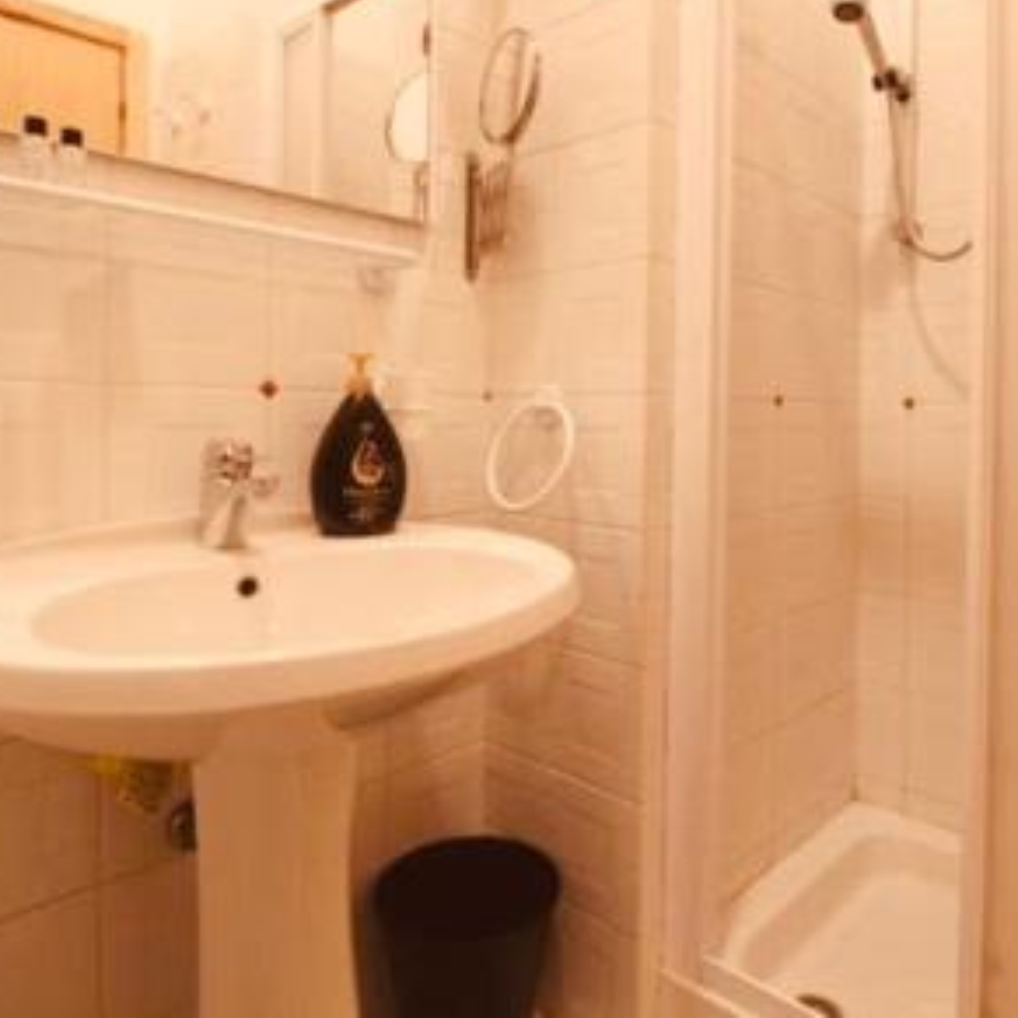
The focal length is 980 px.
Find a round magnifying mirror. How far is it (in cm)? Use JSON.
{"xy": [509, 89], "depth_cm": 130.7}
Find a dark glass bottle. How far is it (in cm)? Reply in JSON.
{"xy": [358, 463], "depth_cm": 110.9}
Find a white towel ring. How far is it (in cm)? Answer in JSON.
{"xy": [547, 414], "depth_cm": 127.1}
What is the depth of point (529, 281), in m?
1.290
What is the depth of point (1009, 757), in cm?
87.4
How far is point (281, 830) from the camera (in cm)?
78.5
